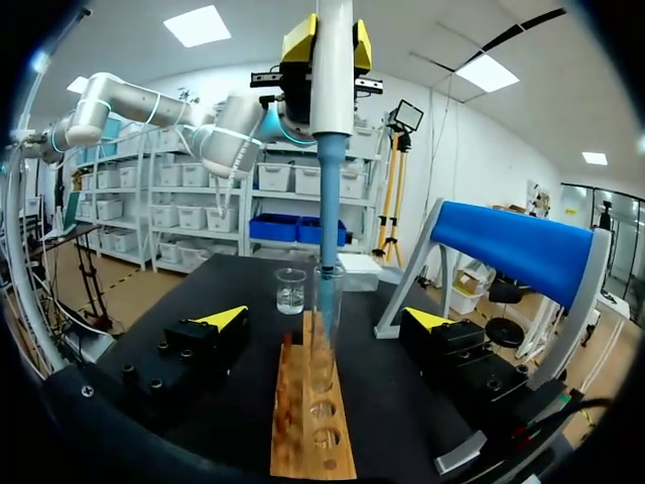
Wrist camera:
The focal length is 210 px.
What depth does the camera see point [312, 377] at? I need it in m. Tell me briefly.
Maybe 0.16 m.

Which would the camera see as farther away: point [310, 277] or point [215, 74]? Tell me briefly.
It's point [215, 74].

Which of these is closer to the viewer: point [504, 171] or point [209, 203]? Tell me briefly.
Point [209, 203], I think.

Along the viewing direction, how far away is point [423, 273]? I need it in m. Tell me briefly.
2.62 m or so.

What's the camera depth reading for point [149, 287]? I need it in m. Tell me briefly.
Somewhere near 1.53 m.

